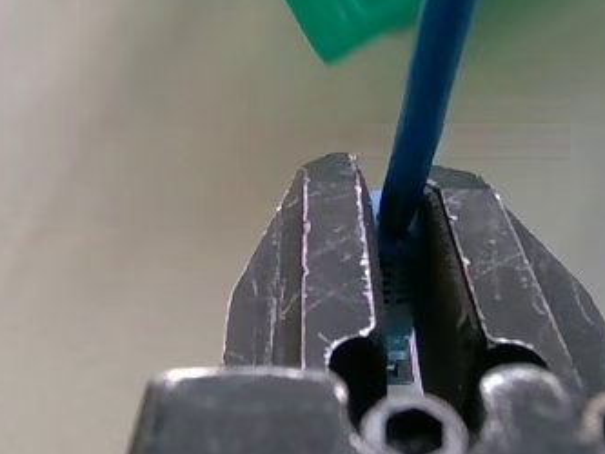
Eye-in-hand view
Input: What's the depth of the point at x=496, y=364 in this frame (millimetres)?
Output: 64 millimetres
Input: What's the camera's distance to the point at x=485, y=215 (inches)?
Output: 3 inches
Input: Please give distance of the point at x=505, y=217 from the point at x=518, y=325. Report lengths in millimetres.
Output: 16 millimetres
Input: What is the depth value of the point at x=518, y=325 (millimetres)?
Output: 64 millimetres
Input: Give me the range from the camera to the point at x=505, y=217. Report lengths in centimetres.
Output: 8 centimetres
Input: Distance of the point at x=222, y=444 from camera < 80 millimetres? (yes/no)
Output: yes
